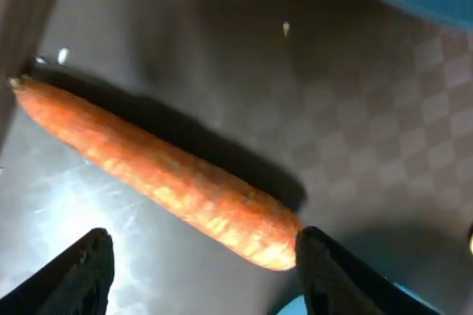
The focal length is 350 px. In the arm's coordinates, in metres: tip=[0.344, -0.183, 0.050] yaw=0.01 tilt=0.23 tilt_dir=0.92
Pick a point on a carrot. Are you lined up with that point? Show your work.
Carrot: at (214, 201)
Where the gripper would land: (184, 188)
Gap right in the picture ≈ 0.012 m
Gap up in the picture ≈ -0.006 m
Picture right, in the arm's axes = (cos(yaw), sin(yaw)) = (cos(0.01), sin(0.01)) = (1.000, 0.010)
Picture up, in the arm's axes = (-sin(yaw), cos(yaw)) = (-0.010, 1.000)
Move = gap right * picture right + gap up * picture up = 0.012 * (1.000, 0.010) + (-0.006) * (-0.010, 1.000) = (0.012, -0.006) m
Target = tip + move = (0.344, -0.183) + (0.012, -0.006) = (0.356, -0.189) m
Length of the move = sqrt(0.012^2 + (-0.006)^2) = 0.013 m
Lined up (within 0.02 m)? 0.013 < 0.02, so yes
